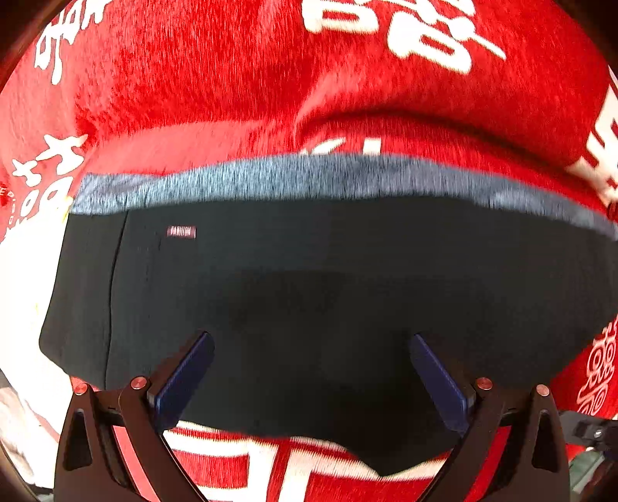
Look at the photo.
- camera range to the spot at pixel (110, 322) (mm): 174
